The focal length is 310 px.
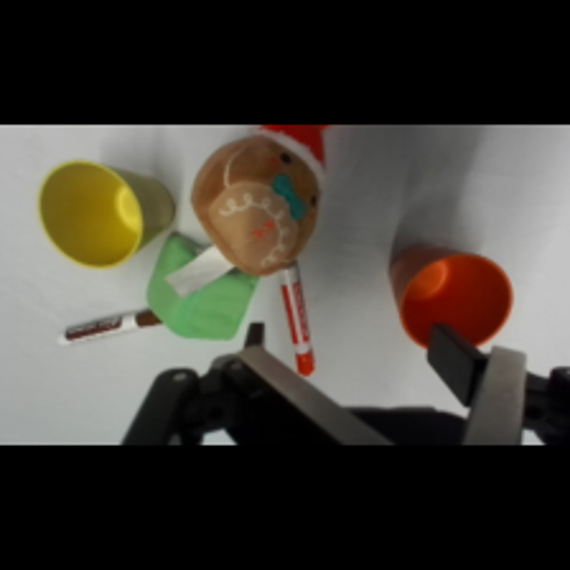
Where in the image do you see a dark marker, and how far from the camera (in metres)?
[108,329], 0.321 metres

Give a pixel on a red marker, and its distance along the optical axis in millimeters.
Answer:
(296,321), 303 millimeters

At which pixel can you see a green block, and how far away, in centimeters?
(199,296), 27.2 centimeters

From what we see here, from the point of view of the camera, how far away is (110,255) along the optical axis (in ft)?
0.830

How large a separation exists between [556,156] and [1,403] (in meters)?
0.646

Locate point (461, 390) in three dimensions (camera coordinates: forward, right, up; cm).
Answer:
(12.1, 6.9, -4.0)

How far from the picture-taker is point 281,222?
0.714 ft

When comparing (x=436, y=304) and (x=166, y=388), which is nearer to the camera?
(x=166, y=388)

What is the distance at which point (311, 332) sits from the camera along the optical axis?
0.321 m

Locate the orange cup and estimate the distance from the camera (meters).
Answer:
(456,298), 0.274 meters

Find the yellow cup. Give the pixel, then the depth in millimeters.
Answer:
[100, 212], 276 millimeters

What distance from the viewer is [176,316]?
27.7 cm

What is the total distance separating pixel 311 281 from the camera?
0.997 feet

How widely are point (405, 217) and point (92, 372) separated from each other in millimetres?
381

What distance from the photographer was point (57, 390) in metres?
0.372

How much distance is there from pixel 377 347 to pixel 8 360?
42.6cm

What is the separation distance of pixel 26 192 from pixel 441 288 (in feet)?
1.341

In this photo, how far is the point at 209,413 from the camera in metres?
0.100

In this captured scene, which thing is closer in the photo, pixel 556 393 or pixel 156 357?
pixel 556 393

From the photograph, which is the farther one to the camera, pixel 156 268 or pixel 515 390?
pixel 156 268

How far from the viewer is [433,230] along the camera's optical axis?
280 mm

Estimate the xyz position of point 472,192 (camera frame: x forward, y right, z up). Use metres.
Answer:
(0.268, 0.162, 0.084)
